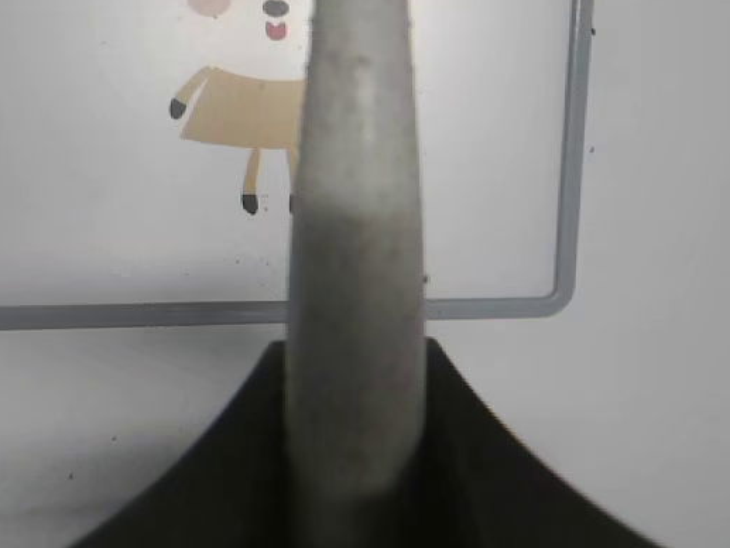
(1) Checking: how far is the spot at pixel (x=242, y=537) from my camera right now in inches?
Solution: 2.6in.
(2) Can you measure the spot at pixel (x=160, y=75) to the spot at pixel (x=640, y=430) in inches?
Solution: 8.8in.
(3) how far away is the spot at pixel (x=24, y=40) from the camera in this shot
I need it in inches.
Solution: 8.6in.
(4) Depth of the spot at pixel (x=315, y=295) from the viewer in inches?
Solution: 3.2in.
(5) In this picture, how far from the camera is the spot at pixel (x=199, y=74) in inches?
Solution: 9.0in.
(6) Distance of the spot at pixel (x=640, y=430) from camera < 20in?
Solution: Yes.
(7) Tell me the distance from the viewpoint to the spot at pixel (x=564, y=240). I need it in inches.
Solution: 10.0in.
